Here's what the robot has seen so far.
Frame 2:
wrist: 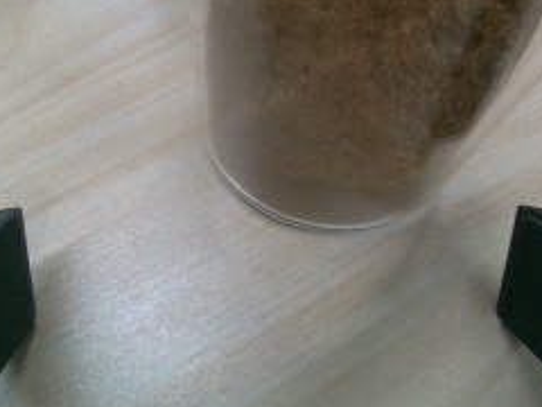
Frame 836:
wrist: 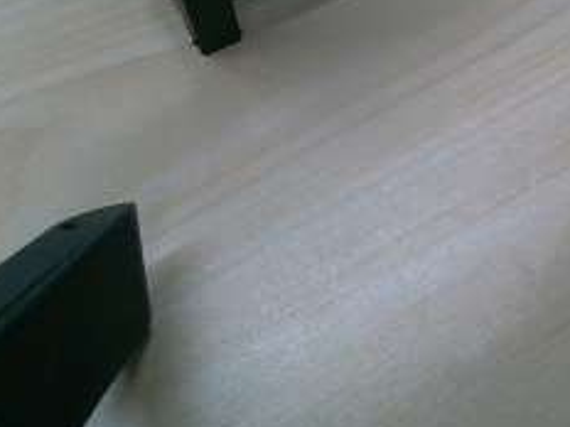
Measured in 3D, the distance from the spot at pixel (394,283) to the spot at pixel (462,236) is 0.022 meters.
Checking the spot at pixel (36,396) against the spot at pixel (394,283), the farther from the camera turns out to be the spot at pixel (394,283).
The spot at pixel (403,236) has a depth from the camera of 0.136 meters.
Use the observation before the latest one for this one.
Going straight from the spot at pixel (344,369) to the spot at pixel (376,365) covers 0.007 meters.
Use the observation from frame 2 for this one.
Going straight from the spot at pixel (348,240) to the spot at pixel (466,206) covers 0.031 meters.
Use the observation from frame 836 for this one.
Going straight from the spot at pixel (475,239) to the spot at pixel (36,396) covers 0.103 meters.
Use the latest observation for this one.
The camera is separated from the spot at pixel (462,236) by 0.135 meters.
